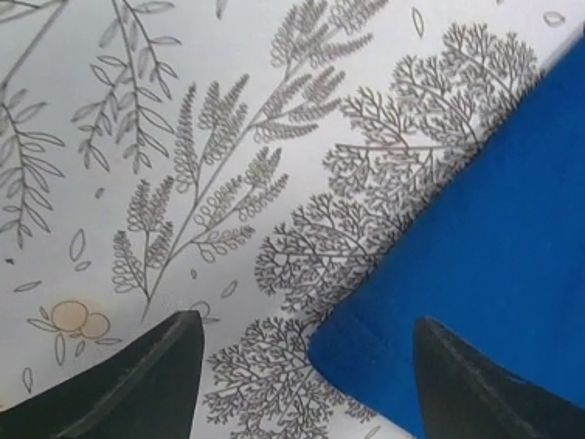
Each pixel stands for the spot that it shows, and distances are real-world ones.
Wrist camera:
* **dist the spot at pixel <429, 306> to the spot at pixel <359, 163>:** 0.05 m
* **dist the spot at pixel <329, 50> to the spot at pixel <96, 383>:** 0.11 m
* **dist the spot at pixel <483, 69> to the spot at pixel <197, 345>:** 0.11 m
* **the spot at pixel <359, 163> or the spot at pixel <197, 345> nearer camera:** The spot at pixel <197, 345>
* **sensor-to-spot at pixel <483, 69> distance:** 0.17 m
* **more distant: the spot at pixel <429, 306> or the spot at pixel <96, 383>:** The spot at pixel <429, 306>
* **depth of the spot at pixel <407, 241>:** 0.18 m
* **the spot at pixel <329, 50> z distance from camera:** 0.16 m
